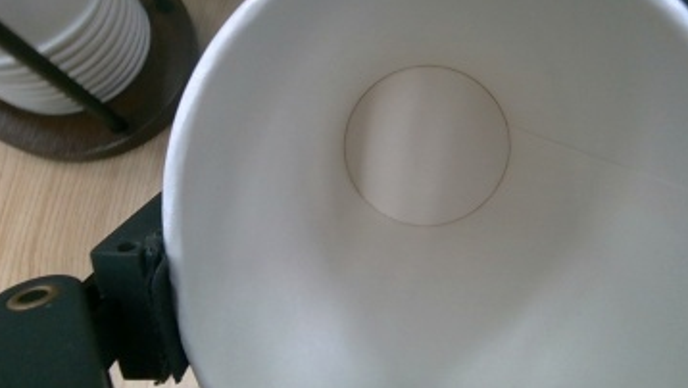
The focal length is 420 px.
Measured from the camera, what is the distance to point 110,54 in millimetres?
176

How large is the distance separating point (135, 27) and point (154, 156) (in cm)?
5.8

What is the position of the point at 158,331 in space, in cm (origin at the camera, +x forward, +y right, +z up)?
(6.6, -2.8, -2.1)

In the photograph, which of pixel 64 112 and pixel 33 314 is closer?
pixel 33 314

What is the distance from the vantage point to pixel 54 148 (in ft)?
0.627

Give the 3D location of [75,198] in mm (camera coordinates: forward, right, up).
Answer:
(198, -124, -2)

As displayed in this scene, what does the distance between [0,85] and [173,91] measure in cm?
6.2

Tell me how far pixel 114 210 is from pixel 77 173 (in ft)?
0.083

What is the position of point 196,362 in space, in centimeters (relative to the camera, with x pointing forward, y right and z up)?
(6.9, -2.4, -2.7)

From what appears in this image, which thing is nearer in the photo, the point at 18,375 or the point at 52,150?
the point at 18,375

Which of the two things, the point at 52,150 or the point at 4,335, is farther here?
the point at 52,150

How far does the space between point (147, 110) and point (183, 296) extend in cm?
15.3

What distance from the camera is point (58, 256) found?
0.192 m

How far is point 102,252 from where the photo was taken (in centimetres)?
6.4

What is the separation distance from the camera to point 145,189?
20.0cm

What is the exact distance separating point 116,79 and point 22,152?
6.0cm

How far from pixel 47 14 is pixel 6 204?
9.9cm

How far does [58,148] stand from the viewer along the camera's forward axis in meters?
0.191

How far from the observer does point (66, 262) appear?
0.630ft

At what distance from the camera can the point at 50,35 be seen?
0.150m

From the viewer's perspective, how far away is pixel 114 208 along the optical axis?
0.648 feet
